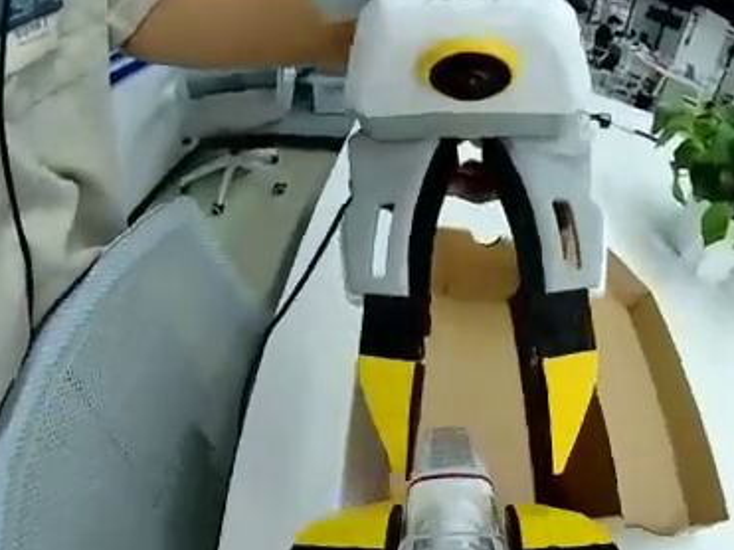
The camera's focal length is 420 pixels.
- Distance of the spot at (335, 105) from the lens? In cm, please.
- ~241.2 centimetres
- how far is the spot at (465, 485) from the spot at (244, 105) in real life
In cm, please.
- ~203.8 centimetres
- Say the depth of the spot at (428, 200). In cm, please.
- ~15.2 centimetres
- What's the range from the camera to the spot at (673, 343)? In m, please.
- ~0.360 metres
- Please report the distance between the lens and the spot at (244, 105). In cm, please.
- ~183.4 centimetres
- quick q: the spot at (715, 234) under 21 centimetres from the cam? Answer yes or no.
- no
